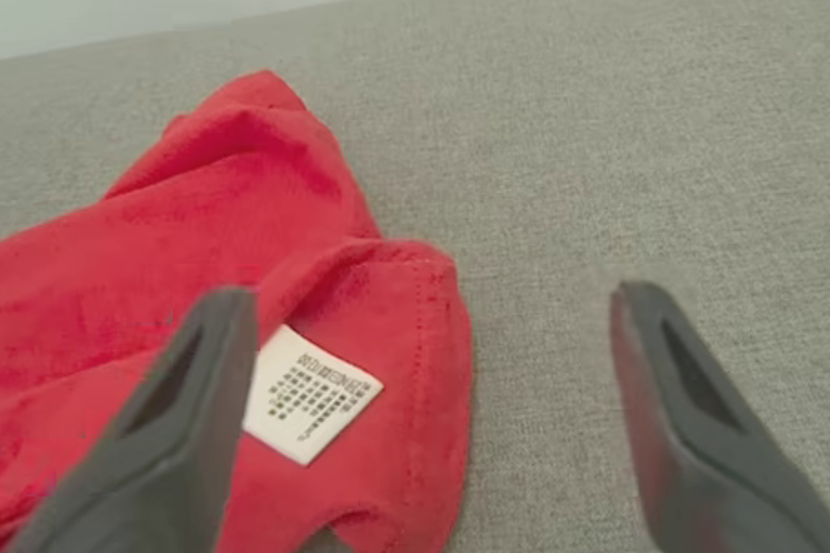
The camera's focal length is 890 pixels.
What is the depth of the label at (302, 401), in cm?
20.8
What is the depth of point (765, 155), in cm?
29.2
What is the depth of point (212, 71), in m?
0.405
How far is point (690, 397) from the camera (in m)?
0.095
